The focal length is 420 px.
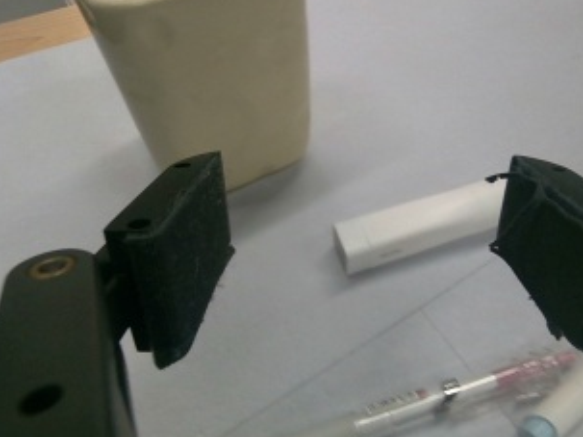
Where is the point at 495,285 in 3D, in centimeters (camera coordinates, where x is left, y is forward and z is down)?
(-9.5, 18.4, 3.1)

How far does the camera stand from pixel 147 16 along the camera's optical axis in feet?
0.464

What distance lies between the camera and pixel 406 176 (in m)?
0.226

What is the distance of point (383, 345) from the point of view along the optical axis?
0.173m

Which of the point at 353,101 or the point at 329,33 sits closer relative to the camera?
the point at 353,101

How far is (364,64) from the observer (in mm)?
286

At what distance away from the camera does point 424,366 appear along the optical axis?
0.166 meters

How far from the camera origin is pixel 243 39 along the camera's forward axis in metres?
0.162

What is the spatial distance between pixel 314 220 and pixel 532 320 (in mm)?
111

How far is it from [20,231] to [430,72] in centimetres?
25.8

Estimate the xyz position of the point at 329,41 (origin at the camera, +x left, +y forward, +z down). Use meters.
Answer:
(-0.029, 0.305, -0.130)

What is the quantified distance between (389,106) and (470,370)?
16.5 centimetres

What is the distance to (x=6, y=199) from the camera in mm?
234

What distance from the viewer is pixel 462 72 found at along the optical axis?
0.276 meters

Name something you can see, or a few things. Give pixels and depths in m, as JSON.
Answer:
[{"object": "pen", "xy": [439, 395], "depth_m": 0.157}, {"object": "cup", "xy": [220, 77], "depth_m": 0.170}, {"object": "block", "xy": [414, 226], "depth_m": 0.184}]

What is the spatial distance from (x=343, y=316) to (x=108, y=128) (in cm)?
18.2

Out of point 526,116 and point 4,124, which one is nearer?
point 526,116

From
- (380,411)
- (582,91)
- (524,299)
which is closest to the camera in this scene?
(380,411)
